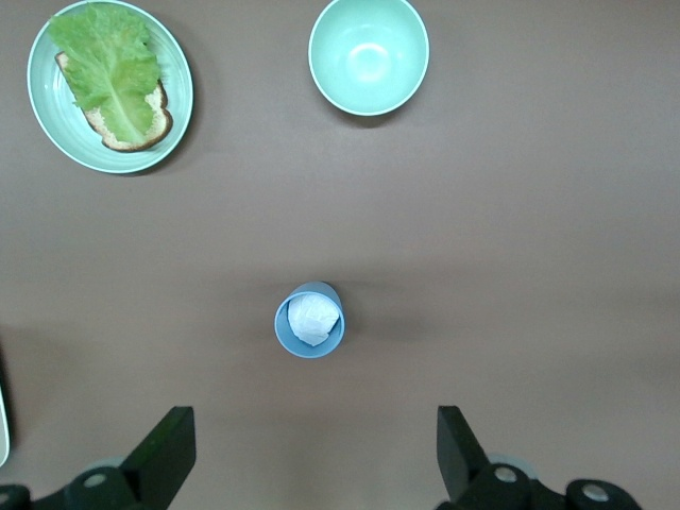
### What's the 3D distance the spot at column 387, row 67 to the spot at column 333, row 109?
It's about 82 mm.

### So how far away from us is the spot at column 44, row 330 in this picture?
576 mm.

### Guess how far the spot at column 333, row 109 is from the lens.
I'd estimate 516 mm.

